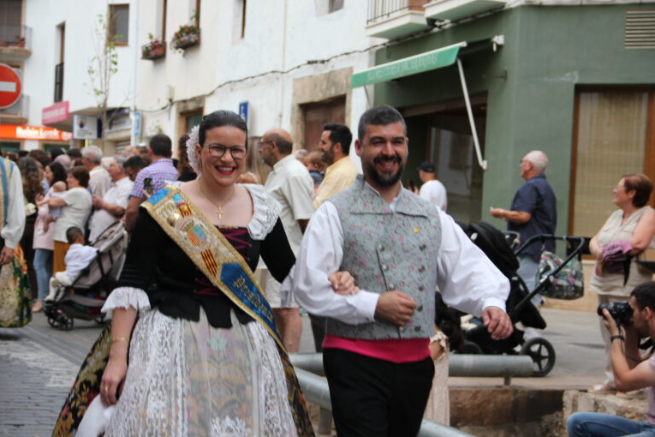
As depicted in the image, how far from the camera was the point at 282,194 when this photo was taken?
25.2 ft

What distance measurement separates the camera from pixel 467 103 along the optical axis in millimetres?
14219

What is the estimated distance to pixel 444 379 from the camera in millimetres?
5766

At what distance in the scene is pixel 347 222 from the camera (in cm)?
393

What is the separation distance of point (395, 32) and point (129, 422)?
12.9m

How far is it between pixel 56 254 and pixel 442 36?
650cm

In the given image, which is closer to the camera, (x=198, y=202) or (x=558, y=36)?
(x=198, y=202)

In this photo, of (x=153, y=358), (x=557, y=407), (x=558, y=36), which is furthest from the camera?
(x=558, y=36)

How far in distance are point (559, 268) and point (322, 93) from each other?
10.7 meters

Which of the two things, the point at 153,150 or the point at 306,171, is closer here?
the point at 306,171

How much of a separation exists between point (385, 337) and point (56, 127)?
3486cm

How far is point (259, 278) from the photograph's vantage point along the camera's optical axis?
784 cm

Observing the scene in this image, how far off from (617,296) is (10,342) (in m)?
5.73

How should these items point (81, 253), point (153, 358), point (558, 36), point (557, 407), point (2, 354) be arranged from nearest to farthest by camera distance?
point (153, 358) → point (557, 407) → point (2, 354) → point (81, 253) → point (558, 36)

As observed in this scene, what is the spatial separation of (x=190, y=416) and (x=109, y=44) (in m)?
24.2

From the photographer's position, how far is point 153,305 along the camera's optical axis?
3974mm

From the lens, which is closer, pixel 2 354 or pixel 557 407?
pixel 557 407

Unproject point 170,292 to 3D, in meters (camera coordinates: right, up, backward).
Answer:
(-0.60, -0.28, -4.00)

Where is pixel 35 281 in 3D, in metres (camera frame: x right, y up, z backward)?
(-3.91, -0.84, -13.98)

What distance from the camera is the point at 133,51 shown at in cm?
2825

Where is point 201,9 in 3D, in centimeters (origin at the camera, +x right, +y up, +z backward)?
(-283, 469, -2345)

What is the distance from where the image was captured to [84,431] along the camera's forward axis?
3863 millimetres

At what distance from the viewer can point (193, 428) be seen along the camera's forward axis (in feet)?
12.3
